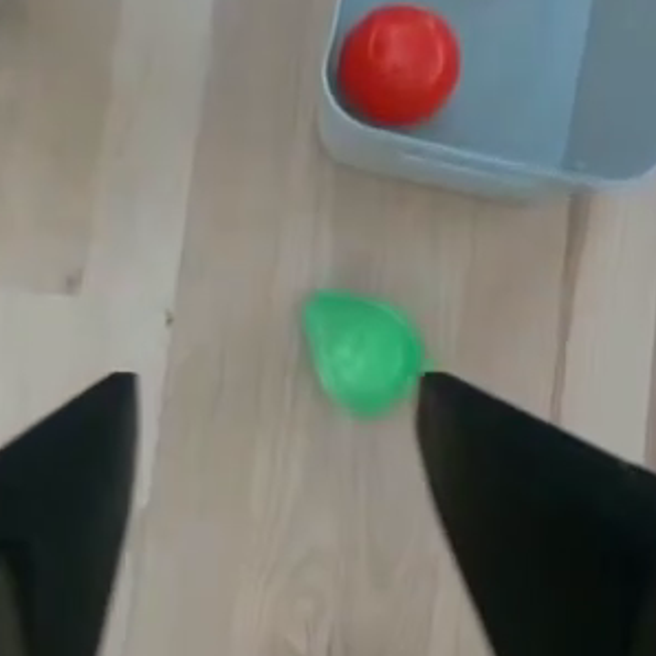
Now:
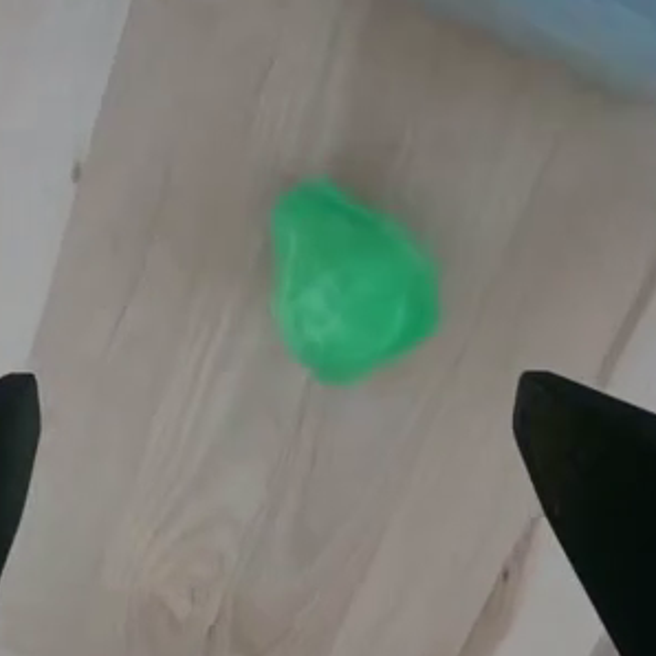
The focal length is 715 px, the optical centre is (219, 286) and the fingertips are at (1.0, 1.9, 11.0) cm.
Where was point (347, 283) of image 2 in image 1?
[361, 337]
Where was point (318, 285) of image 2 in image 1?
[343, 341]
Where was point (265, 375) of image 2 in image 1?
[322, 427]
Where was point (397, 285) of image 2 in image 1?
[393, 335]
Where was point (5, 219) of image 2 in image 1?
[125, 359]
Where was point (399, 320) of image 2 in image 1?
[400, 357]
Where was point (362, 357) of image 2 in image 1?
[383, 389]
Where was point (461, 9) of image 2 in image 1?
[389, 171]
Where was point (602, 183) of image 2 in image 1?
[509, 257]
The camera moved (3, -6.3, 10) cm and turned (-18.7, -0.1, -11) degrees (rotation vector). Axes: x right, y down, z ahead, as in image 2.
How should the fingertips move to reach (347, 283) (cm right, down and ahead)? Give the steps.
Same point in image 1: (361, 337)
Lens distortion: small
With the camera's turn undone = (361, 337) rotated by (18.7, 0.1, 11) degrees = (376, 129)
Disparity in y = 129 - 283 = -154 px
Pixels from centre = 129 - 286 = -157 px
Depth = (focal length * move down - pixels from centre * move ahead) / disparity = (715 * (-6.3) - (-157) * 10) / (-154) = (-4504.5 - (-1570)) / (-154) = -2934.5 / (-154) = 19.1 cm
Right of the camera = (x - centre x) * depth / focal length = (347 - 219) * 19.1 / 715 = 3.4 cm
Down from the camera = (y - centre y) * depth / focal length = (283 - 286) * 19.1 / 715 = -0.1 cm
From the fingertips = (right, down, depth) - fingertips = (3.4, -0.1, 19.1) - (1.0, 1.9, 11.0) = (2.4, -2.0, 8.1) cm
Is that point where the fingertips would close? no
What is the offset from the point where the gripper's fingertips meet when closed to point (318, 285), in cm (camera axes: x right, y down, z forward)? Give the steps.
Same point in image 1: (343, 341)
Lens distortion: small
With the camera's turn undone = (343, 341) rotated by (18.7, 0.1, 11) degrees = (357, 129)
Disparity in y = 129 - 285 = -156 px
Pixels from centre = 129 - 286 = -157 px
Depth = (focal length * move down - pixels from centre * move ahead) / disparity = (715 * (-6.3) - (-157) * 10) / (-156) = (-4504.5 - (-1570)) / (-156) = -2934.5 / (-156) = 18.8 cm
Right of the camera = (x - centre x) * depth / focal length = (318 - 219) * 18.8 / 715 = 2.6 cm
Down from the camera = (y - centre y) * depth / focal length = (285 - 286) * 18.8 / 715 = 0.0 cm
From the fingertips = (right, down, depth) - fingertips = (2.6, 0.0, 18.8) - (1.0, 1.9, 11.0) = (1.6, -1.9, 7.8) cm
Is that point where the fingertips would close? no
